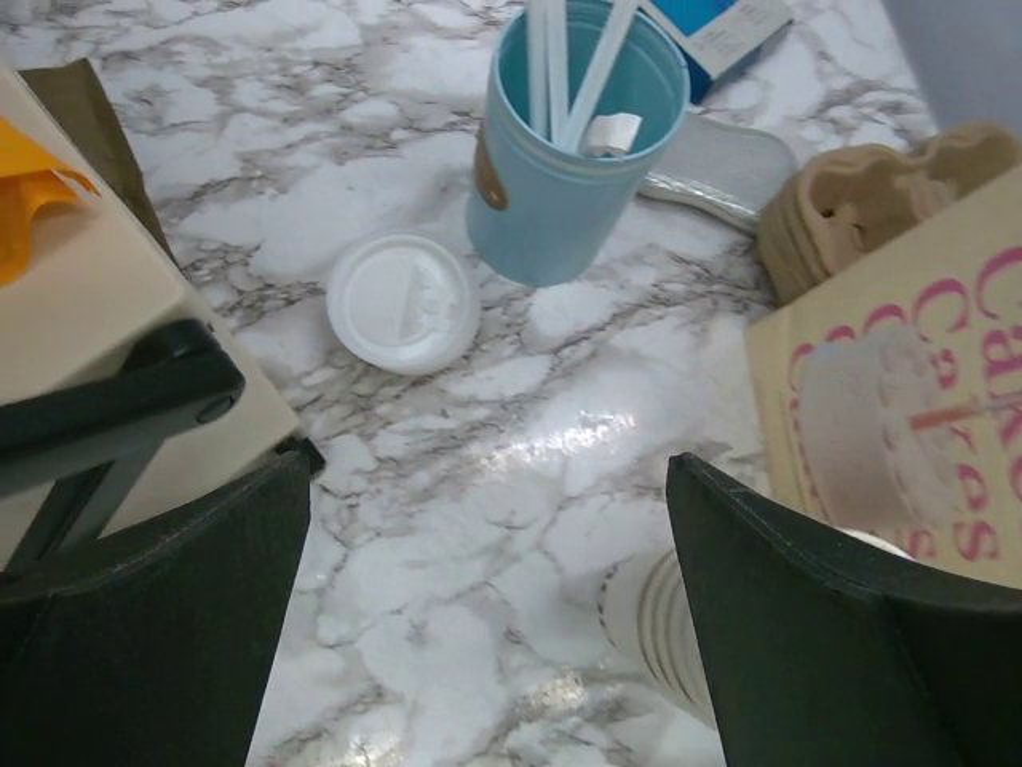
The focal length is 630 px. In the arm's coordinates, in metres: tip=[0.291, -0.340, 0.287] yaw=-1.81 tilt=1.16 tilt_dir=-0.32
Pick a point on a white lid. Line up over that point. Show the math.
White lid: pixel (403, 296)
Going straight down, the gripper lands at: (435, 533)
Gap right in the picture ≈ -0.027 m
Gap up in the picture ≈ 0.147 m
Picture right, in the arm's axes = (cos(yaw), sin(yaw)) = (cos(-1.81), sin(-1.81)) = (-0.237, -0.972)
Picture up, in the arm's axes = (-sin(yaw), cos(yaw)) = (0.972, -0.237)
Move = gap right × picture right + gap up × picture up = -0.027 × (-0.237, -0.972) + 0.147 × (0.972, -0.237) = (0.149, -0.009) m
Target = tip + move = (0.291, -0.340) + (0.149, -0.009) = (0.440, -0.349) m
Length of the move = √(0.149² + (-0.009)²) = 0.149 m
Lined up to begin with (within 0.02 m)? 0.149 ≥ 0.02, so no
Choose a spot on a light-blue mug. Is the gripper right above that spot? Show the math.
Light-blue mug: pixel (545, 203)
Going straight down, the gripper lands at: (435, 533)
Gap right in the picture ≈ 0.052 m
Gap up in the picture ≈ 0.177 m
Picture right, in the arm's axes = (cos(yaw), sin(yaw)) = (cos(-1.81), sin(-1.81)) = (-0.237, -0.972)
Picture up, in the arm's axes = (-sin(yaw), cos(yaw)) = (0.972, -0.237)
Move = gap right × picture right + gap up × picture up = 0.052 × (-0.237, -0.972) + 0.177 × (0.972, -0.237) = (0.160, -0.092) m
Target = tip + move = (0.291, -0.340) + (0.160, -0.092) = (0.451, -0.432) m
Length of the move = √(0.160² + (-0.092)²) = 0.185 m
Lined up (within 0.02 m)? 0.185 ≥ 0.02, so no
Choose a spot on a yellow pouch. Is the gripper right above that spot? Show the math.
Yellow pouch: pixel (34, 184)
Going straight down, the gripper lands at: (435, 533)
Gap right in the picture ≈ -0.120 m
Gap up in the picture ≈ 0.076 m
Picture right, in the arm's axes = (cos(yaw), sin(yaw)) = (cos(-1.81), sin(-1.81)) = (-0.237, -0.972)
Picture up, in the arm's axes = (-sin(yaw), cos(yaw)) = (0.972, -0.237)
Move = gap right × picture right + gap up × picture up = -0.120 × (-0.237, -0.972) + 0.076 × (0.972, -0.237) = (0.102, 0.099) m
Target = tip + move = (0.291, -0.340) + (0.102, 0.099) = (0.393, -0.241) m
Length of the move = √(0.102² + 0.099²) = 0.142 m
Lined up (within 0.02 m)? 0.142 ≥ 0.02, so no
